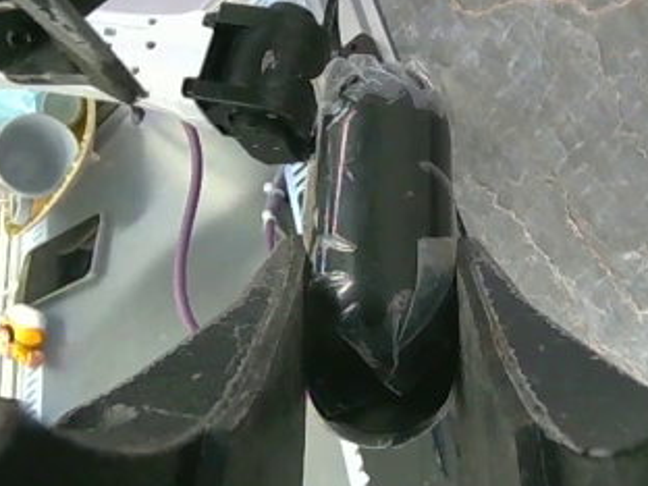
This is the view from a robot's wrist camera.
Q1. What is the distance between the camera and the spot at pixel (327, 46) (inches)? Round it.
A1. 20 in

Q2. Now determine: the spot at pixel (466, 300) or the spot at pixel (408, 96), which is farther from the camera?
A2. The spot at pixel (408, 96)

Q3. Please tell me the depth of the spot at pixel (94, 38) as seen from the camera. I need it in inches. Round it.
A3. 7 in

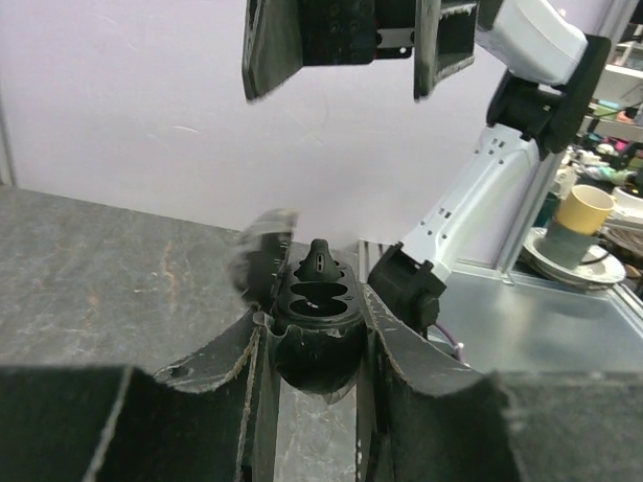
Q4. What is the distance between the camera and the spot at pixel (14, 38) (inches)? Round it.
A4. 28 in

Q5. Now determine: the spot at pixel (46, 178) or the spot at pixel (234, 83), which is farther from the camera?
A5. The spot at pixel (46, 178)

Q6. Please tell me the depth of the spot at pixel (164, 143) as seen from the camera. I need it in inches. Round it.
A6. 30 in

